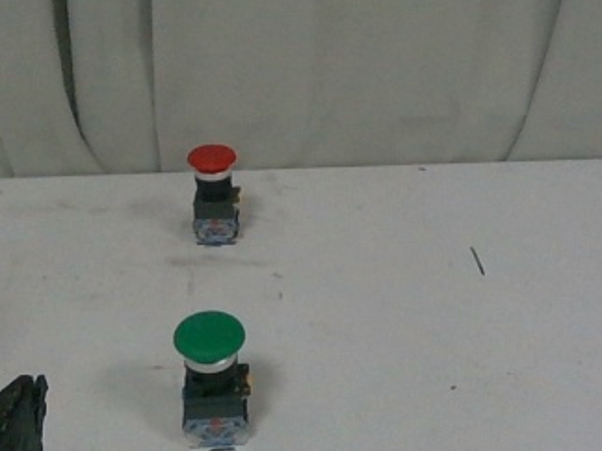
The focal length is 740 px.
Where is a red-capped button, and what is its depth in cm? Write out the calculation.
Location: (207, 158)
Endpoints: (188, 159), (235, 159)
Size in pixels = 235 - 188 = 47 px
Actual size: about 3.6 cm
Distance = focal length * actual size / size in pixels = 740 * 3.6 / 47 = 56.7 cm
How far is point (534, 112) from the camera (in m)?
0.671
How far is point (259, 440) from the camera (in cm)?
43.0
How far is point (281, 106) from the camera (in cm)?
66.7
